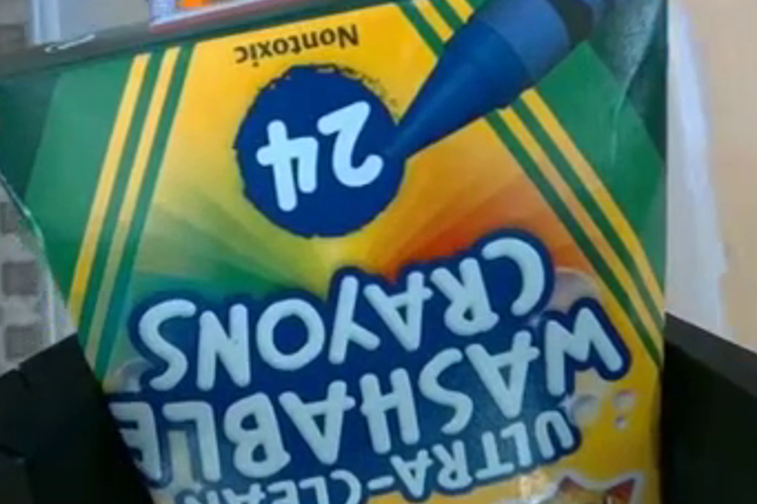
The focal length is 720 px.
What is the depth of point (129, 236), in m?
0.074
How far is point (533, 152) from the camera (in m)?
0.072
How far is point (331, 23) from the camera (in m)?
0.071
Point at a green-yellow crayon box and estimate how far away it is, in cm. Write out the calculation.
Position in the image: (334, 172)
Edges: (45, 256), (662, 256)
Size in the image = 662 - 45 = 617 px
Real size ≈ 6.5 cm
Depth = focal length * real size / size in the image = 720 * 6.5 / 617 = 7.6 cm
